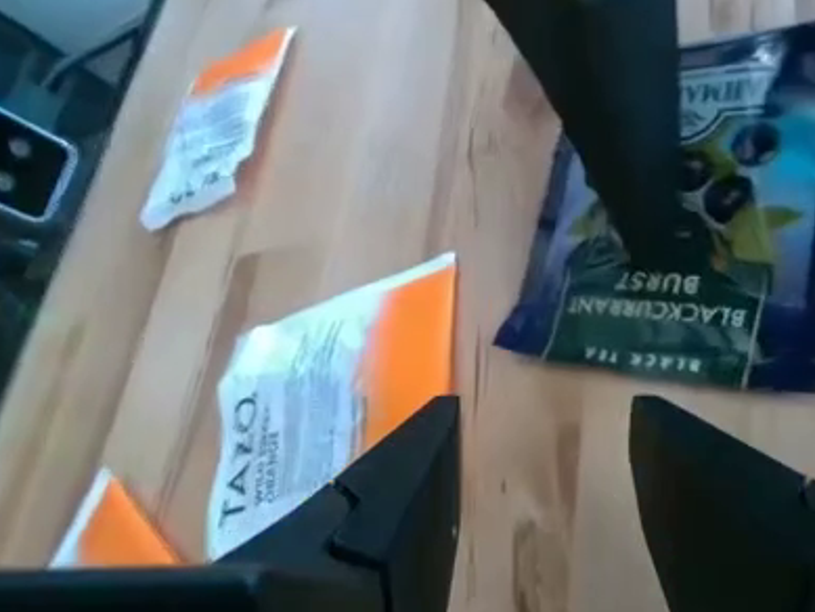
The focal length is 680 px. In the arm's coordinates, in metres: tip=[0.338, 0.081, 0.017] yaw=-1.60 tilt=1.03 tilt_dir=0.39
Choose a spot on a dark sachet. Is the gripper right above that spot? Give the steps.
Dark sachet: pixel (719, 323)
Spot straight below the gripper: (620, 462)
Gap right in the picture ≈ 0.022 m
Gap up in the picture ≈ 0.022 m
Picture right, in the arm's axes = (cos(yaw), sin(yaw)) = (cos(-1.60), sin(-1.60)) = (-0.029, -1.000)
Picture up, in the arm's axes = (-sin(yaw), cos(yaw)) = (1.000, -0.029)
Move = gap right · picture right + gap up · picture up = 0.022 · (-0.029, -1.000) + 0.022 · (1.000, -0.029) = (0.021, -0.023) m
Target = tip + move = (0.338, 0.081) + (0.021, -0.023) = (0.359, 0.058) m
Length of the move = √(0.021² + (-0.023)²) = 0.031 m
Lined up (within 0.02 m)? 0.031 ≥ 0.02, so no
